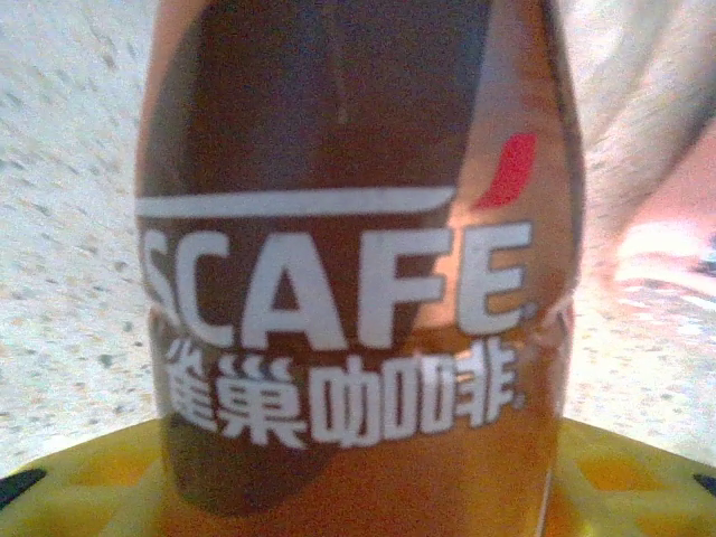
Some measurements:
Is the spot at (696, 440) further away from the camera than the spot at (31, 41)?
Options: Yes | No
Yes
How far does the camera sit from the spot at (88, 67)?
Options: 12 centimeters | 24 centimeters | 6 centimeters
12 centimeters
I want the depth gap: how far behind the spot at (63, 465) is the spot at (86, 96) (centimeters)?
6 centimeters
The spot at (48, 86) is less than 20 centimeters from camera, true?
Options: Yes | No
Yes
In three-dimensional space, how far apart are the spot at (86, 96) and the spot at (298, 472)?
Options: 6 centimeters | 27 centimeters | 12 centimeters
12 centimeters
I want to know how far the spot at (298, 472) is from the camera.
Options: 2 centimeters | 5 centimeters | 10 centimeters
5 centimeters
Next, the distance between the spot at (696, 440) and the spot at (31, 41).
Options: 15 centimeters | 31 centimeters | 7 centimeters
31 centimeters
